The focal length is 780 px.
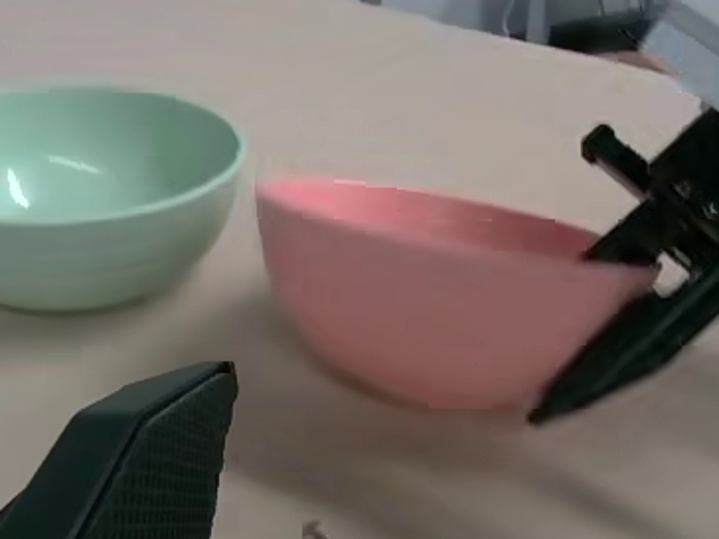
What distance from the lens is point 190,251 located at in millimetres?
300

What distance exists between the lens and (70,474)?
2.75 inches

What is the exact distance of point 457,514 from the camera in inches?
9.09

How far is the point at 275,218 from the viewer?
0.236 metres

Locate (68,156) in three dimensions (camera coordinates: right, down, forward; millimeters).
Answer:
(-132, -51, 370)

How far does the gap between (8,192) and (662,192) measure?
0.270 meters

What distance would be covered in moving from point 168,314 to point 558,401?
0.159 m

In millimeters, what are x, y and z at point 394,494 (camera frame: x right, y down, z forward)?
(11, 69, 236)

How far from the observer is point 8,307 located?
31.1cm

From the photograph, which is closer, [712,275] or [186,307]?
[712,275]

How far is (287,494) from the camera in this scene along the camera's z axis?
235 millimetres

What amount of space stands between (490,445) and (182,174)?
184 millimetres

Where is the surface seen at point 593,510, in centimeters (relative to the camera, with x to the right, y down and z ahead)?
(7.3, 7.6, 23.5)

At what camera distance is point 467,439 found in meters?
0.257

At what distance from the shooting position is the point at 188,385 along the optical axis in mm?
90

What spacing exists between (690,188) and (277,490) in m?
0.153

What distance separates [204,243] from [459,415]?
0.117 m

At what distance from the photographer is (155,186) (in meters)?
0.363

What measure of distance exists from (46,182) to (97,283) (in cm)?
9.7
